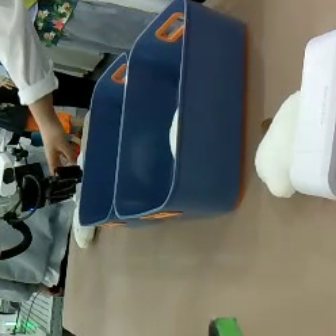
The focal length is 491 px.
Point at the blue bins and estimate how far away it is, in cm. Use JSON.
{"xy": [148, 133], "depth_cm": 73.7}
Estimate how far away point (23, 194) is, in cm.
97.5
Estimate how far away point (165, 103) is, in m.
0.752
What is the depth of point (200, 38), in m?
0.561
